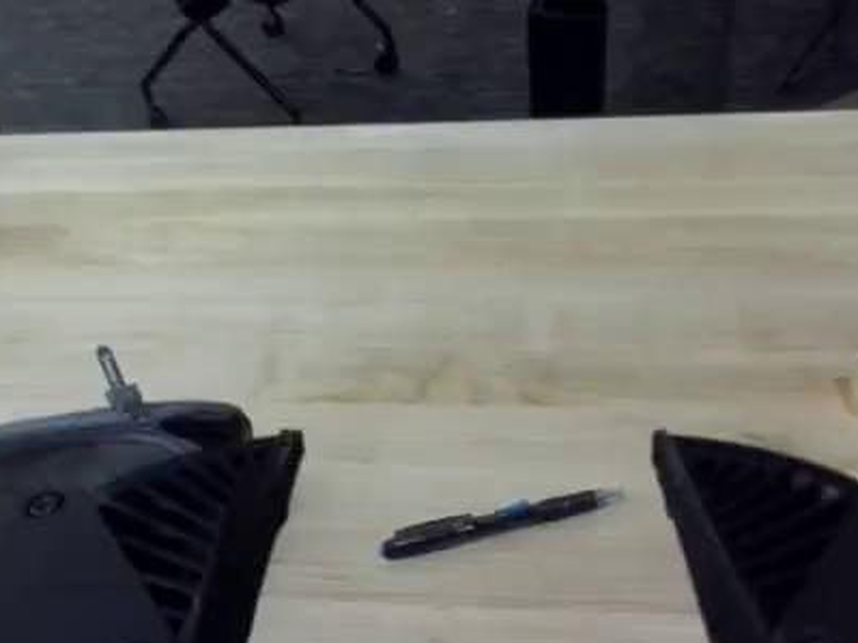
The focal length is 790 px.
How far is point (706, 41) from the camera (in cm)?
235.7
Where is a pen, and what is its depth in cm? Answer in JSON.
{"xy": [452, 530], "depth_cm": 45.9}
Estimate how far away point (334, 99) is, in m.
2.318
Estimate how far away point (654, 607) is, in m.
0.430
